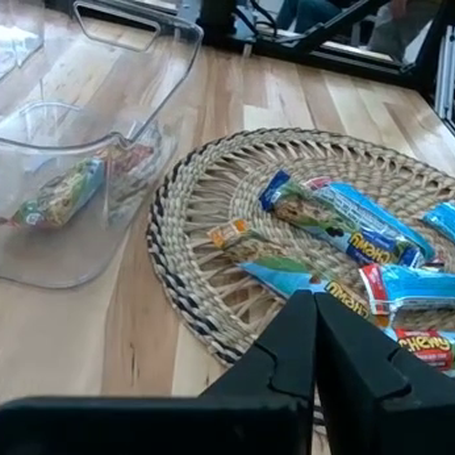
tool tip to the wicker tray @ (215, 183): 260 mm.
